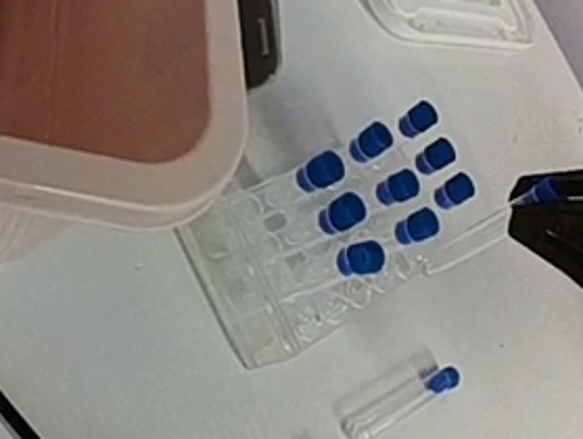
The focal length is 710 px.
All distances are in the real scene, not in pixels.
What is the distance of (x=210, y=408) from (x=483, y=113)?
0.328 meters

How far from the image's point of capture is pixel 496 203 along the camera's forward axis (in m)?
0.497

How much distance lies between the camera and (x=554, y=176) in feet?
0.952

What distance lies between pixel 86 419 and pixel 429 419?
7.86 inches

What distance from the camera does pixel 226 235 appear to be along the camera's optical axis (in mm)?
338

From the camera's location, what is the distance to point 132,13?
21.4 cm

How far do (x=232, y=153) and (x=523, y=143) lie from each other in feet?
1.425

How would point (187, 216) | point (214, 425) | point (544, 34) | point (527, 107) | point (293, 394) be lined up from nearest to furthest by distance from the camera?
point (187, 216), point (214, 425), point (293, 394), point (527, 107), point (544, 34)

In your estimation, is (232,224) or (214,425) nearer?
(214,425)

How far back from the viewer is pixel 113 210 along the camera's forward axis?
0.483 ft

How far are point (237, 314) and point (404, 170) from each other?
101 mm

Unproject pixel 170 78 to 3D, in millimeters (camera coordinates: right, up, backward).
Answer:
(-32, 38, -186)

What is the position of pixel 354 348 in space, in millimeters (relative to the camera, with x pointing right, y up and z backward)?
(34, -67, -370)

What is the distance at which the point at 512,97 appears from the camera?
22.36 inches

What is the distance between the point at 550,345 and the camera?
0.483m

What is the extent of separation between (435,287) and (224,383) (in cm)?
16.3

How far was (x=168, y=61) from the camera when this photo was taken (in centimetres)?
18.9

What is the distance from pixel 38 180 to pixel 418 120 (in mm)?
226

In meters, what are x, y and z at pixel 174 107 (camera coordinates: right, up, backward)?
(-0.030, 0.029, -0.181)

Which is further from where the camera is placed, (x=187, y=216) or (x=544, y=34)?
(x=544, y=34)

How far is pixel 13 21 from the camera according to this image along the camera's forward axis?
11.89 inches

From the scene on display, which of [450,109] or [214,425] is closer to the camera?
[214,425]

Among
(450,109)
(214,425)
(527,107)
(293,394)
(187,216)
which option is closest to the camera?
(187,216)
